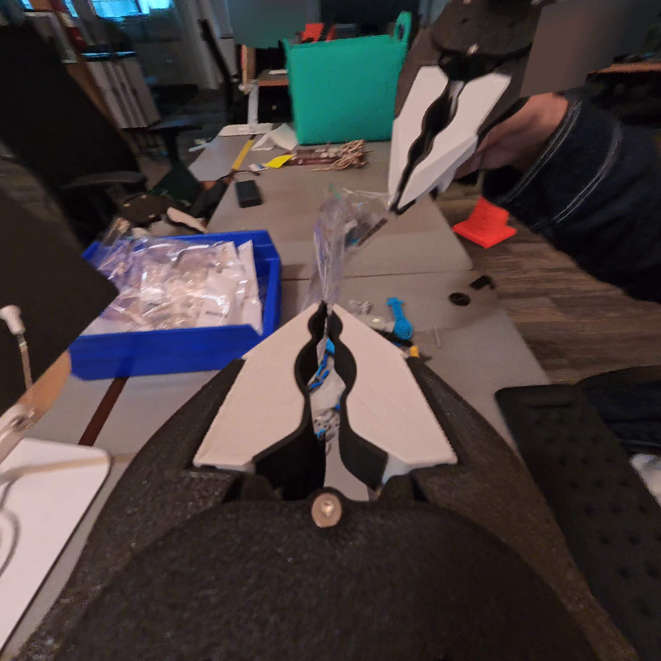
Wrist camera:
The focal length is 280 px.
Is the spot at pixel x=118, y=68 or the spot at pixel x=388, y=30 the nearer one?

The spot at pixel x=118, y=68 is in front.

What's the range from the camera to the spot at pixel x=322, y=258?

Maybe 14.1 centimetres.

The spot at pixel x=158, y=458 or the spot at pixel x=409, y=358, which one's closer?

The spot at pixel x=158, y=458, it seems.

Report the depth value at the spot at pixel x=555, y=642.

Roughly 3.8 centimetres from the viewpoint.

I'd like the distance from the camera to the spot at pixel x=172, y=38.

473.9 centimetres, roughly.

